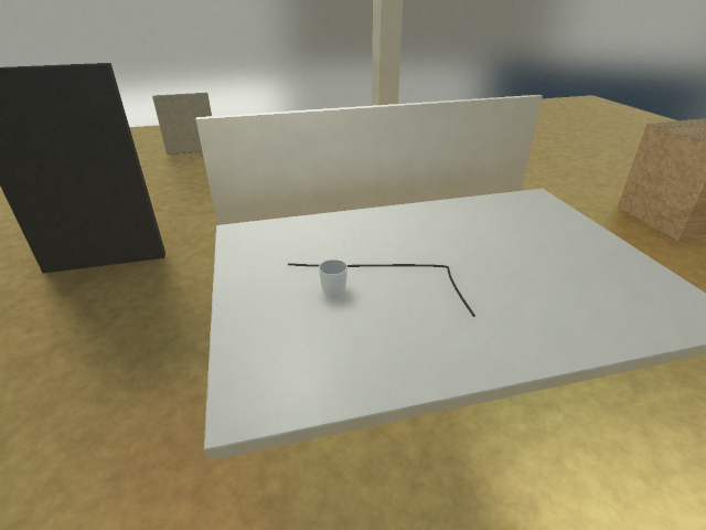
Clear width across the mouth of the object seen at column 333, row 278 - 2 in
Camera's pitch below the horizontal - 33 deg
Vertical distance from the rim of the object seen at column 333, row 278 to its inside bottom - 2 in
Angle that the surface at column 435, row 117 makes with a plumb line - 0 deg
